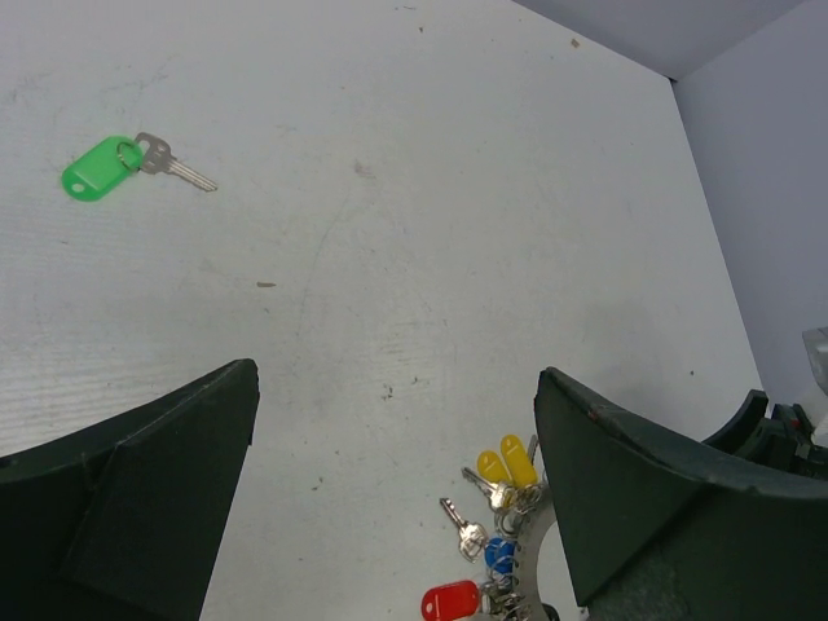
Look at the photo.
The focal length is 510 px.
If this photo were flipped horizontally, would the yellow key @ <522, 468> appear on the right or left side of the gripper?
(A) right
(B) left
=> B
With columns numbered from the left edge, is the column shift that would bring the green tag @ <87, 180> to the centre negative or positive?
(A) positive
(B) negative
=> A
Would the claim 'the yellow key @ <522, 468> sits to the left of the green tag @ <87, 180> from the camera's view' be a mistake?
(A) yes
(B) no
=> A
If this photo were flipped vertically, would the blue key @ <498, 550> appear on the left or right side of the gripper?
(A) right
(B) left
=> A
